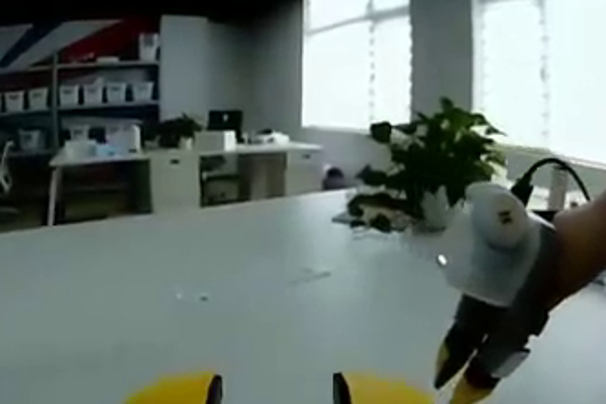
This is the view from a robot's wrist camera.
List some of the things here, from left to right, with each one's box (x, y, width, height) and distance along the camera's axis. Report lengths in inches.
1. white storage bin: [18, 129, 26, 24]; 205.0 in
2. white storage bin: [27, 87, 22, 22]; 201.8 in
3. white desk: [47, 142, 275, 84]; 156.6 in
4. white storage bin: [58, 84, 22, 23]; 209.0 in
5. white storage bin: [82, 82, 22, 24]; 215.6 in
6. green potted plant: [155, 115, 47, 34]; 148.6 in
7. computer monitor: [207, 109, 37, 27]; 165.6 in
8. green potted plant: [348, 98, 156, 133]; 38.6 in

